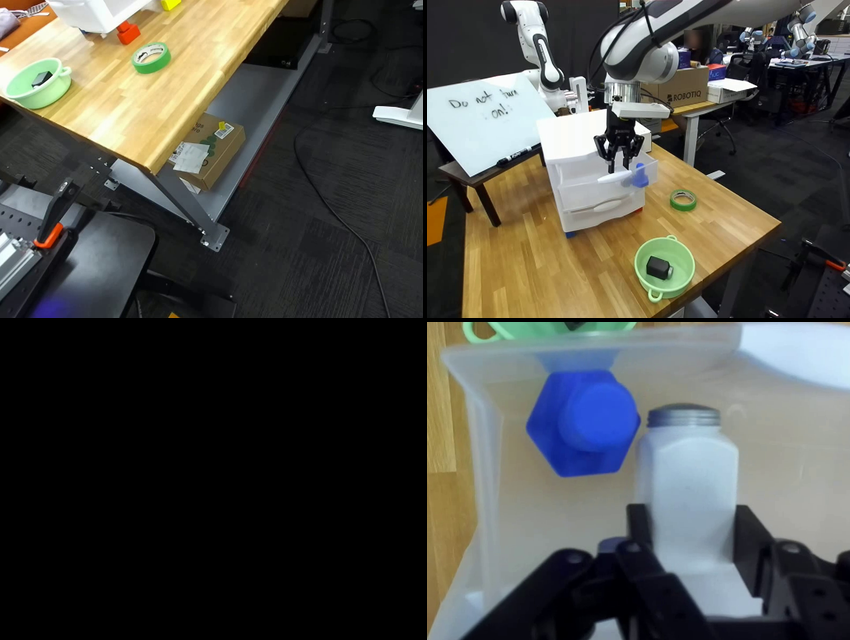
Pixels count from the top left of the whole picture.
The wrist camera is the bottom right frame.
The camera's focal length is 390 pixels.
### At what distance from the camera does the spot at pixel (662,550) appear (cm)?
15.6

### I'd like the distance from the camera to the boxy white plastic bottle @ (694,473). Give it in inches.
6.1

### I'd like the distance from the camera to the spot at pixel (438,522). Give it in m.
0.377

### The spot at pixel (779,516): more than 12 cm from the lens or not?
Yep.

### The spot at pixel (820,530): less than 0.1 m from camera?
Nope.

